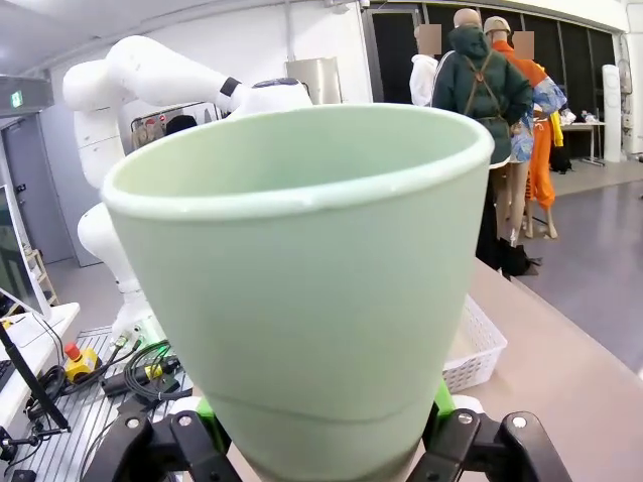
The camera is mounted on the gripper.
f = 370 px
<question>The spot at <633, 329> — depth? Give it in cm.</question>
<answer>It's 144.8 cm away.</answer>
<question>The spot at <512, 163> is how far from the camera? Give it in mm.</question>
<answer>It's about 2055 mm away.</answer>
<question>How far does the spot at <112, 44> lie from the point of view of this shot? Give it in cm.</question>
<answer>Around 324.8 cm.</answer>
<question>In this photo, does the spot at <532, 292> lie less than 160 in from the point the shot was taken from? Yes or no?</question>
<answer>yes</answer>
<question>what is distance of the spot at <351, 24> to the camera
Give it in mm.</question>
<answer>It's about 3784 mm away.</answer>
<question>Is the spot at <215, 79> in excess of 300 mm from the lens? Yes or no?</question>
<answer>yes</answer>
